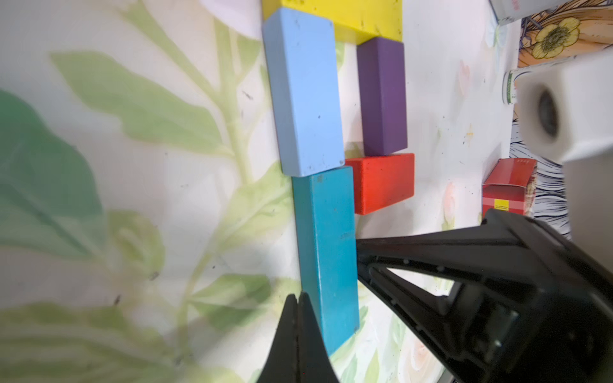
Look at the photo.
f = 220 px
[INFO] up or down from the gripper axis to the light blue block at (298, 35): up
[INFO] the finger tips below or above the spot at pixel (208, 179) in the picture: below
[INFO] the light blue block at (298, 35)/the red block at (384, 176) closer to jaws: red block
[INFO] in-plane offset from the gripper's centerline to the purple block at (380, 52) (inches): 1.7 to the right, then 3.8 up
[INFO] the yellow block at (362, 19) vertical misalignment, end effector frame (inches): 4.3 up
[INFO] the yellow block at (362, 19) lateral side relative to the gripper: right
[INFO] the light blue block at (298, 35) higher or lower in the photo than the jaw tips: higher
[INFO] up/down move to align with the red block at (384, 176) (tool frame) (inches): 1.4 up
